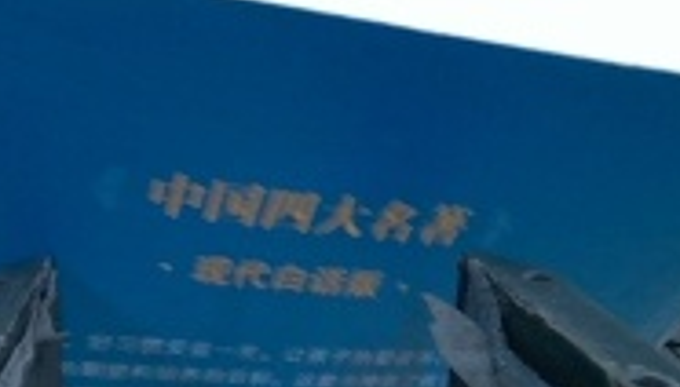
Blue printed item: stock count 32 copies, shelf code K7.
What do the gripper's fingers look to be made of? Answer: They look like dark grey plastic or rubber.
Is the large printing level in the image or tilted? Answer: It's tilted, sloping down towards the right.
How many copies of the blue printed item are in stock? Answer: 32 copies
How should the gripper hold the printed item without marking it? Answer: Grip it lightly and evenly so the jaws don't dent or scratch the printed surface.
I want to know how far pixel (499, 111) is from the blue cover at (148, 93). Answer: About 1.9 inches apart.
What is the true 3D distance from pixel (1, 341) to pixel (553, 82)? Answer: It's about 3.1 inches.
